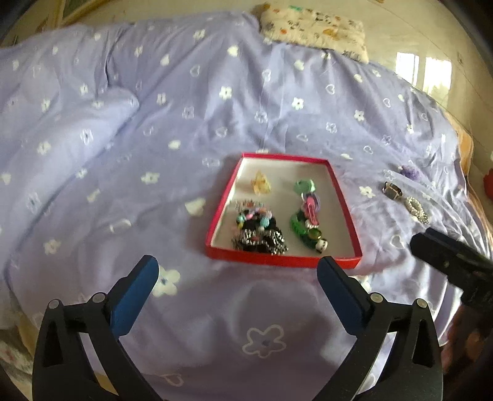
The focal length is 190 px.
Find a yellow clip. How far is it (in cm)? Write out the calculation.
Pixel: (261, 182)
Endpoints: (255, 174), (265, 194)
Apparent size = √((265 - 255)² + (194 - 174)²) = 22 px
Physical size ≈ 4.2 cm
Depth = focal length × physical size / apparent size = 190 × 4.2 / 22 = 36.3 cm
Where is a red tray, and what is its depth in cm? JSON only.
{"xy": [279, 260], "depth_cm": 22.7}
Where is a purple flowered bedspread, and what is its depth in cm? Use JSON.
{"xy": [184, 123], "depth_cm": 54.9}
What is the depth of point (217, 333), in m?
0.159
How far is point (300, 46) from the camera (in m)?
0.491
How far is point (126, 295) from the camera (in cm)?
6.8
